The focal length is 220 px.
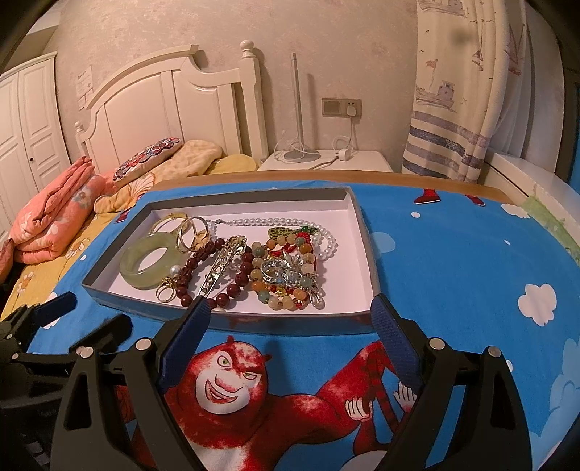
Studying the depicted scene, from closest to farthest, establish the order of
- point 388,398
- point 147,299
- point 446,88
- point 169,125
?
point 388,398 < point 147,299 < point 446,88 < point 169,125

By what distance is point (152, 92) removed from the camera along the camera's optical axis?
0.830 meters

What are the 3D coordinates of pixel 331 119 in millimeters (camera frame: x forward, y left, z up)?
(892, -181, 540)

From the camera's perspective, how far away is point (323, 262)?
20.8cm

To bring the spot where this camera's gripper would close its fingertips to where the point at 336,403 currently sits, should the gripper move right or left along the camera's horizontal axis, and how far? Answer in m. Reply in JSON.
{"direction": "right", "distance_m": 0.027}

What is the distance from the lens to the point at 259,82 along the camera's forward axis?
0.795 m

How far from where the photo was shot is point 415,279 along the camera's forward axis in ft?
0.596

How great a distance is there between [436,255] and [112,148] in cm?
174.7

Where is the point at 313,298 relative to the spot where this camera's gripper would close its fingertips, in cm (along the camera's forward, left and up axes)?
(4.5, -1.6, -1.1)

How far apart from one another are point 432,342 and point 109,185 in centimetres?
139.8

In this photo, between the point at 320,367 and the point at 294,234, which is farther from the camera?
the point at 294,234

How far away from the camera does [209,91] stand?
0.829 m

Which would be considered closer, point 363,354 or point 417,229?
point 363,354

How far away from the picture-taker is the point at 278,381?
127mm

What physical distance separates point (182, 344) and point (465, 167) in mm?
637

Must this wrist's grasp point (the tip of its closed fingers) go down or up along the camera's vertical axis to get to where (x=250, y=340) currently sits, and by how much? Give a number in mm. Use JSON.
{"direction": "down", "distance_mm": 38}

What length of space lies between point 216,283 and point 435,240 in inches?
9.42

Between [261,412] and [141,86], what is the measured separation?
1428 millimetres

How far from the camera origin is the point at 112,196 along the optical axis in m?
0.753

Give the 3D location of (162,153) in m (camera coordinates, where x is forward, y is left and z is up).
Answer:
(0.788, 0.553, 0.369)

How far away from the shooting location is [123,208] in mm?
730

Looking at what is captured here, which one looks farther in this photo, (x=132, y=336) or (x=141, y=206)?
(x=141, y=206)

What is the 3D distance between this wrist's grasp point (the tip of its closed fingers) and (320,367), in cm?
5.4

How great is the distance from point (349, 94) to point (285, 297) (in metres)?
0.965

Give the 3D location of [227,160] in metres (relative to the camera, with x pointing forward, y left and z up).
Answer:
(0.941, 0.290, 0.357)

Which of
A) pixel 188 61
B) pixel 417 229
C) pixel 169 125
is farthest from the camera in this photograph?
pixel 169 125

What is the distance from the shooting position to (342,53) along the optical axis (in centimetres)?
68.8
